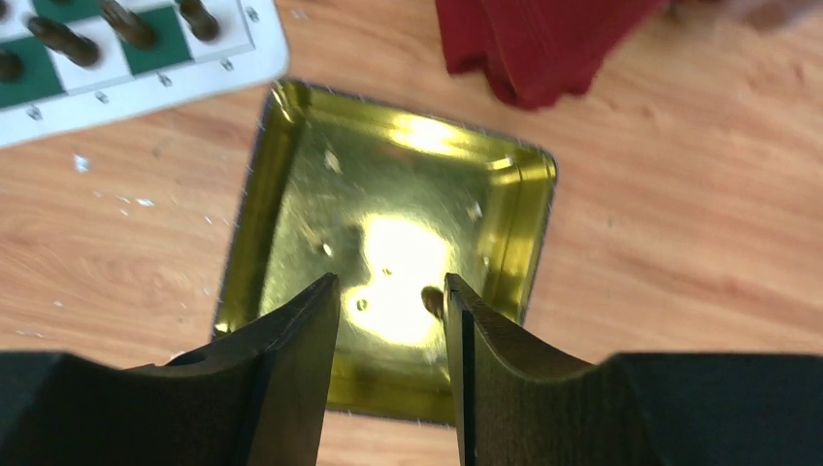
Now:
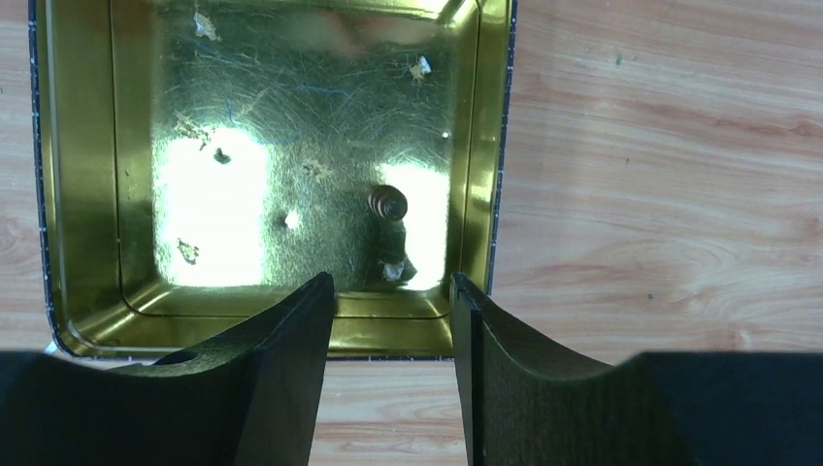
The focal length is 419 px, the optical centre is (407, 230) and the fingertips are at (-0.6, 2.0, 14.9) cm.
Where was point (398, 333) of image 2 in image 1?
[425, 403]
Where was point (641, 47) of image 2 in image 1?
[625, 215]
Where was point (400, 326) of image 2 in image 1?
[428, 398]
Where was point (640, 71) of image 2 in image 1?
[623, 232]
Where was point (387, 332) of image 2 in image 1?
[420, 403]
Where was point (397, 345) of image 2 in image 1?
[422, 412]
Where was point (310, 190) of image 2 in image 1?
[382, 286]
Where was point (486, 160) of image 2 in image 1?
[516, 278]
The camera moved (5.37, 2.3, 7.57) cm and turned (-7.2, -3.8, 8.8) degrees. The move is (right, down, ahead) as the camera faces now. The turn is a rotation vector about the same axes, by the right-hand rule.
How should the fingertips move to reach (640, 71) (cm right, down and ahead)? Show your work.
Same point in image 1: (623, 232)
Lens distortion: small
Without the rotation = (623, 232) rotated by (7.2, 3.8, -8.8) degrees = (656, 141)
Disparity in y = 141 - 71 = 70 px
Pixels from centre = 141 - 230 = -89 px
Depth = (focal length · move down - pixels from centre · move ahead) / disparity = (419 · 2.3 - (-89) · 7.57) / 70 = (963.7 - (-673.73)) / 70 = 1637.43 / 70 = 23.4 cm
Right of the camera = (x - centre x) · depth / focal length = (640 - 407) · 23.4 / 419 = 13.0 cm
Down from the camera = (y - centre y) · depth / focal length = (71 - 230) · 23.4 / 419 = -8.9 cm
From the fingertips = (right, down, depth) - fingertips = (13.0, -8.9, 23.4) - (-0.6, 2.0, 14.9) = (13.6, -10.9, 8.5) cm
If I closed now, would that point be between the fingertips? no
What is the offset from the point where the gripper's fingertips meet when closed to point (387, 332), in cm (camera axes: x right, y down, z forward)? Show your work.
Same point in image 1: (420, 403)
Lens distortion: small
Without the rotation = (420, 403) rotated by (7.2, 3.8, -8.8) degrees = (468, 339)
Disparity in x = 468 - 387 = 81 px
Pixels from centre = 468 - 407 = 61 px
Depth = (focal length · move right - pixels from centre · move ahead) / disparity = (419 · 5.37 - 61 · 7.57) / 81 = (2250.03 - 461.77) / 81 = 1788.26 / 81 = 22.1 cm
Right of the camera = (x - centre x) · depth / focal length = (387 - 407) · 22.1 / 419 = -1.1 cm
Down from the camera = (y - centre y) · depth / focal length = (332 - 230) · 22.1 / 419 = 5.4 cm
From the fingertips = (right, down, depth) - fingertips = (-1.1, 5.4, 22.1) - (-0.6, 2.0, 14.9) = (-0.5, 3.4, 7.2) cm
If I closed now, would that point be between the fingertips? no
